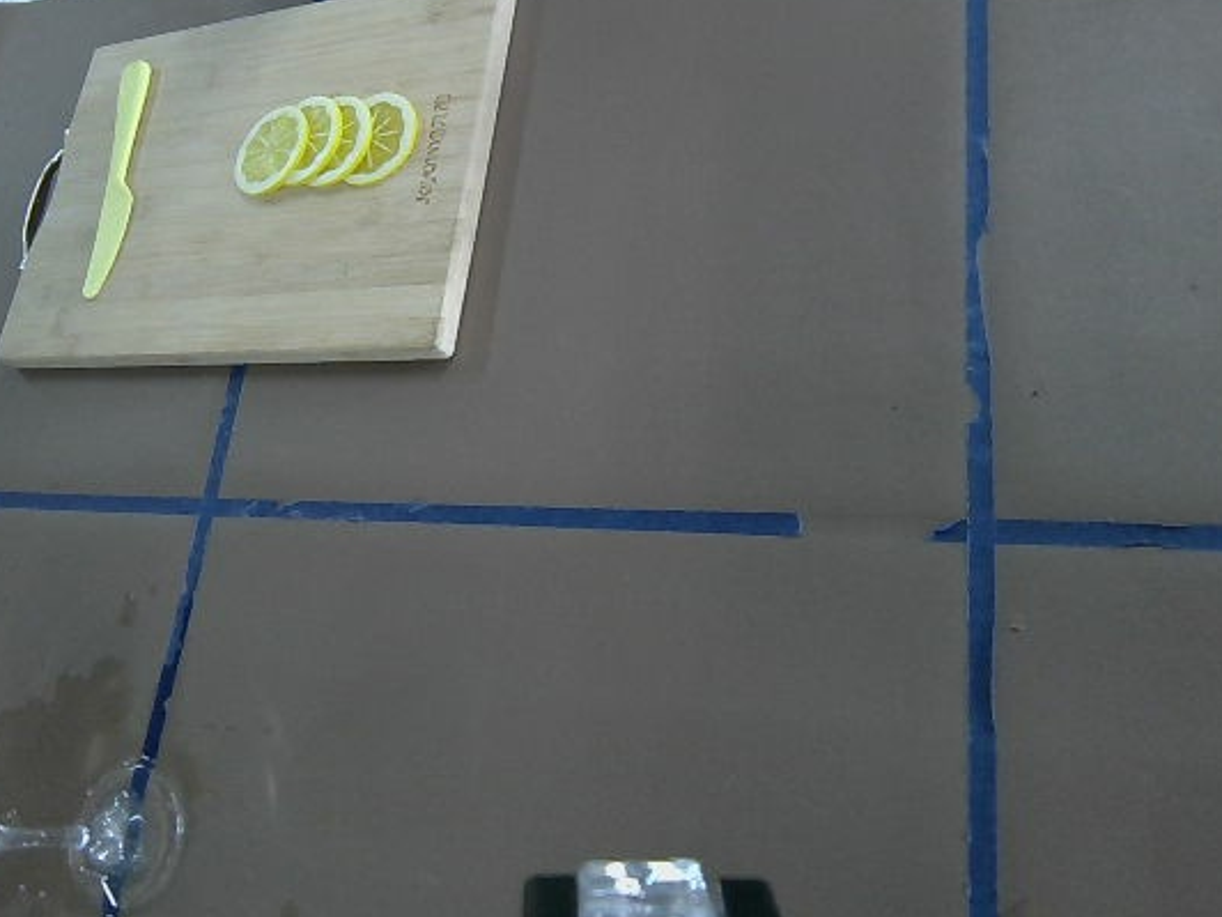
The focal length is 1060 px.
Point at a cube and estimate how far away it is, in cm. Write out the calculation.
Position in the image: (639, 881)
Edge pixels: (577, 889), (715, 889)
Apparent size = 715 - 577 = 138 px
Real size: about 1.9 cm
Distance = focal length * real size / apparent size = 1060 * 1.9 / 138 = 14.6 cm
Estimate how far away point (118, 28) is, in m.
0.778
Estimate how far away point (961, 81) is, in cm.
49.4
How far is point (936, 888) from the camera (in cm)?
38.4
